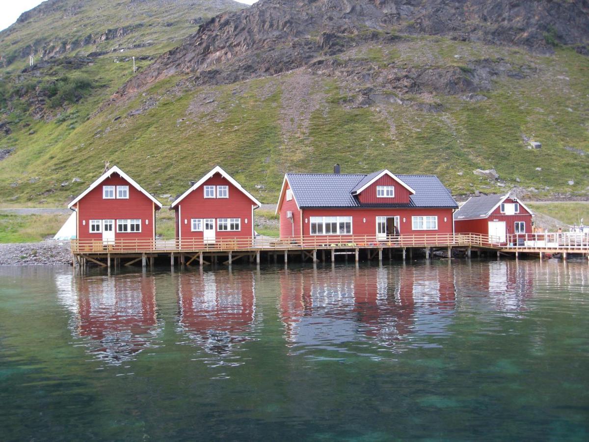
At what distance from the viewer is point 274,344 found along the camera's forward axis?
52.2ft

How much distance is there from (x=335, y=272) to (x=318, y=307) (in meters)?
16.2

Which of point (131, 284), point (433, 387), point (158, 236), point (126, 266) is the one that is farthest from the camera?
point (158, 236)

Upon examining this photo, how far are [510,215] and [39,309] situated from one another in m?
42.6

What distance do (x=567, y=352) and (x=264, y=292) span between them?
612 inches

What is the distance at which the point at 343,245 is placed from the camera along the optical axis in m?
47.8

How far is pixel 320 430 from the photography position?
32.8 feet

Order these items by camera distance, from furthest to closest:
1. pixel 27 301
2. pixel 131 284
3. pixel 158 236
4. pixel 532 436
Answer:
pixel 158 236
pixel 131 284
pixel 27 301
pixel 532 436

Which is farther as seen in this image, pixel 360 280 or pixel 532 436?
pixel 360 280

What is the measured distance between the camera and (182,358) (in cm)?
1455

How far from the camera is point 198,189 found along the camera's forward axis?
47.2 metres

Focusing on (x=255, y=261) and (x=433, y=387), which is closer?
(x=433, y=387)

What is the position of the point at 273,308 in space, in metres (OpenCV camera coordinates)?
(-0.83, 3.45, 22.53)

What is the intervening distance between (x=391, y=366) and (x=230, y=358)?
4051 millimetres

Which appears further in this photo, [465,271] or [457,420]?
[465,271]

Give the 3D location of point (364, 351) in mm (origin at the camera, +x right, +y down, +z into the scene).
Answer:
(1843, 3424, 14875)

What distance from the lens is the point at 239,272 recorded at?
130 feet

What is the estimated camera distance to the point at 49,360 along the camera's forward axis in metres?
14.7

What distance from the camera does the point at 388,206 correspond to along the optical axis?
50.1m

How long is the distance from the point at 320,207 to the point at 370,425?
126ft

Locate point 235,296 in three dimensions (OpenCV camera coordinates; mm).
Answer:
(-2699, 3490, 26156)

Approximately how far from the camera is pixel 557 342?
622 inches

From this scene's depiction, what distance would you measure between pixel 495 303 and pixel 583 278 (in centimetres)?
1290
